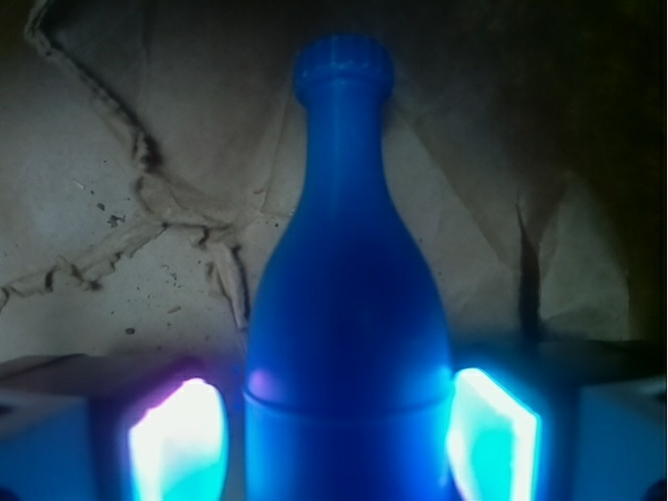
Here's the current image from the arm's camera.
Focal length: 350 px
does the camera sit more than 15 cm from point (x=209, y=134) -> No.
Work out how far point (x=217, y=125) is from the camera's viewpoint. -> Roughly 7.5 cm from the viewpoint.
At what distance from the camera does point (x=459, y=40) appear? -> 7.4 cm.
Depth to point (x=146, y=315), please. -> Depth: 7.6 cm.
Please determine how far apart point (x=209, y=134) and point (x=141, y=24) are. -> Approximately 2.8 cm.
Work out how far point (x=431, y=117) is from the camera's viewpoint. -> Looks like 7.8 cm.
